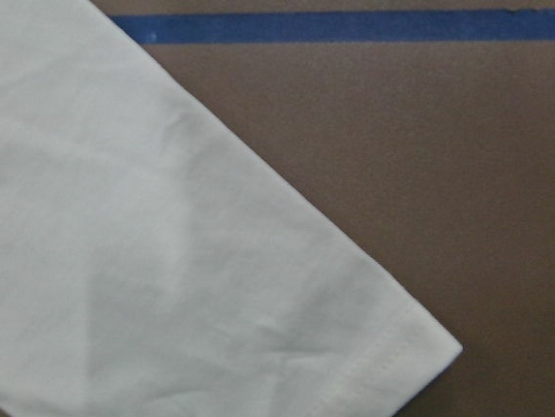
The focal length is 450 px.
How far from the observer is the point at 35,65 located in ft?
0.52

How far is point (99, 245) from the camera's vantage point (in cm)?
15.4

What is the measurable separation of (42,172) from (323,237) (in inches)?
3.95

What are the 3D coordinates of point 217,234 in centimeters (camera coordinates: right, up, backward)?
(-2.0, -0.9, -15.1)

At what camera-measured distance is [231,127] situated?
15.3cm

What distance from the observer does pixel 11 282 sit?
15.7 centimetres

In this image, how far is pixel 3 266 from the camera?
0.16 meters

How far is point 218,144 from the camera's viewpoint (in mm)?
152

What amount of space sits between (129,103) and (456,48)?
4.37 inches

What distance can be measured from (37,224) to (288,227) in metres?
0.09

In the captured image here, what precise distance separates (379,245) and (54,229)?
111 millimetres

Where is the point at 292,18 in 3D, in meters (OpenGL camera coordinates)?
(0.005, 0.064, -0.150)

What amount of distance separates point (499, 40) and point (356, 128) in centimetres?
5.4

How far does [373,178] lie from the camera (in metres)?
0.15

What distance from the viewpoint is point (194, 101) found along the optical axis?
0.15 m

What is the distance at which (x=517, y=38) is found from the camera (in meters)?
0.14

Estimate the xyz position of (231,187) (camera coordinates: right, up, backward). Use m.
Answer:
(-0.016, 0.007, -0.152)

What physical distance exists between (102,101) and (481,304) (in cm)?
14.4
